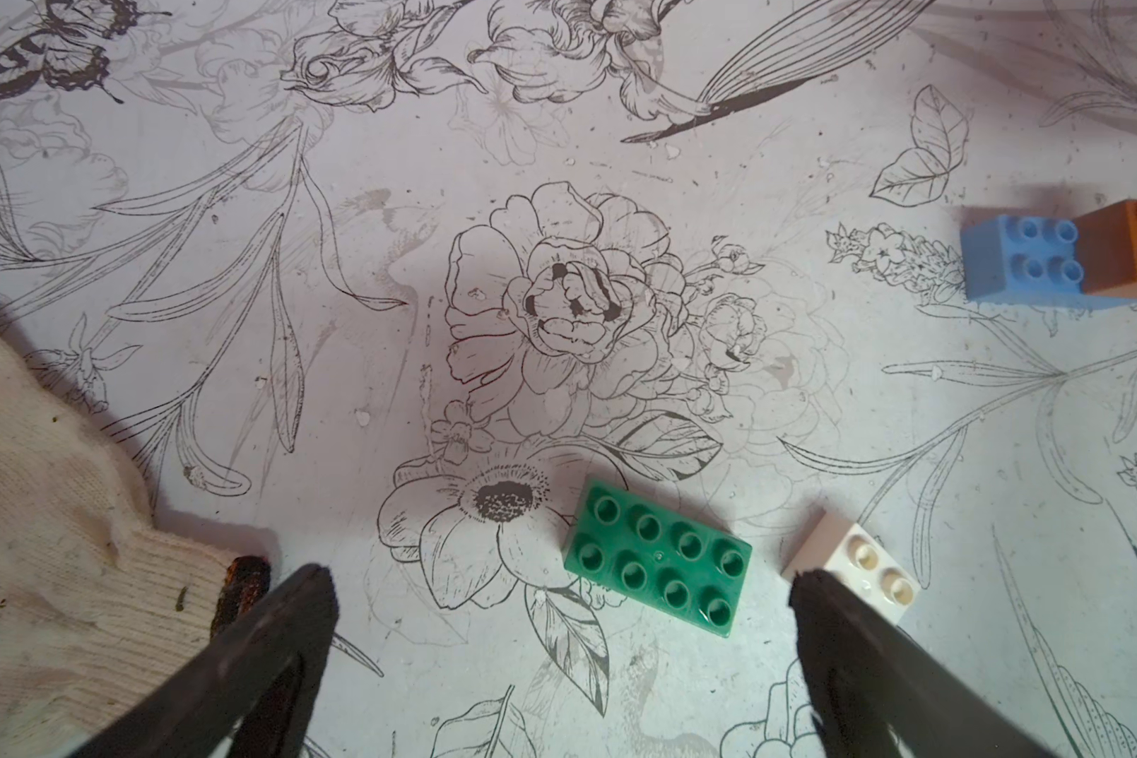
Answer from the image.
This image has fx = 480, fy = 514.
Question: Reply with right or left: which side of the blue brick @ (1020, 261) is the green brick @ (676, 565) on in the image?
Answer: left

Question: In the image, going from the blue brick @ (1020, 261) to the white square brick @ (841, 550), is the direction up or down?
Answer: down

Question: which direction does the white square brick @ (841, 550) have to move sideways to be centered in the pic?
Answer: left

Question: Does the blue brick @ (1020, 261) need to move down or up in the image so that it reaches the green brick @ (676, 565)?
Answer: down

